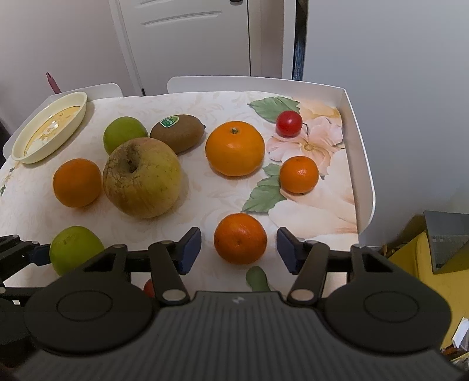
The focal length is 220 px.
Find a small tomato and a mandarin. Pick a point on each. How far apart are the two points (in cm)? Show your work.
Small tomato: pixel (289, 124), depth ~ 24.5 cm
Mandarin: pixel (240, 239), depth ~ 14.7 cm
Offset in the image plane ~ 12.1 cm
Depth offset = 24.5 - 14.7 = 9.8 cm
Straight-line distance = sqrt(offset in the image plane**2 + depth offset**2) = sqrt(12.1**2 + 9.8**2) = 15.6 cm
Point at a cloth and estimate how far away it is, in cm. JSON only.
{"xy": [205, 202], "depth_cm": 20.6}
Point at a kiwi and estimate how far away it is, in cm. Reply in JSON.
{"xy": [177, 133], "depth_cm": 22.7}
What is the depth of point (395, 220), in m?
0.618
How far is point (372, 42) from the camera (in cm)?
24.8
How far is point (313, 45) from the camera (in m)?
0.287
